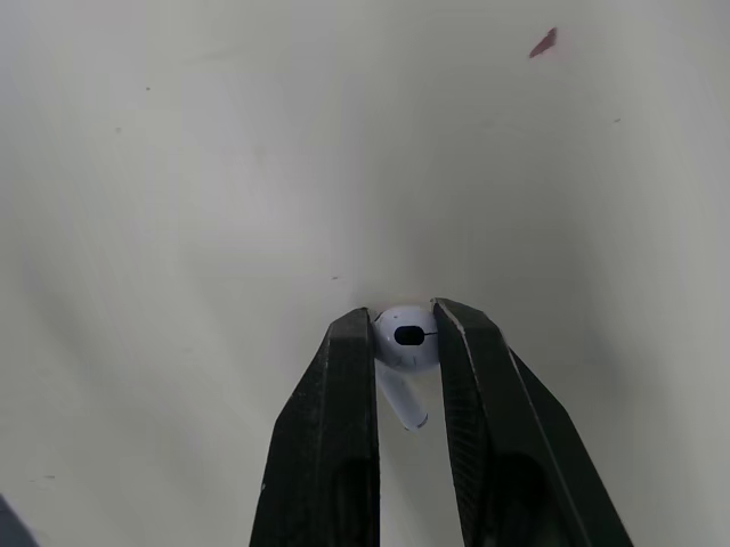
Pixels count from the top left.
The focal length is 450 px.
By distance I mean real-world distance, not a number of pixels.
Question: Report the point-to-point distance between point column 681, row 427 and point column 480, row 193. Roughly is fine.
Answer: approx. 0.08 meters

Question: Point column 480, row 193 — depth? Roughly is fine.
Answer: approx. 0.10 meters

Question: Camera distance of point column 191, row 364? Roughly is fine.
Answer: approx. 0.11 meters

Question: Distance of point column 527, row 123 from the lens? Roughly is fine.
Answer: approx. 0.09 meters

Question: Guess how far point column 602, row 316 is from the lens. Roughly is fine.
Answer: approx. 0.11 meters

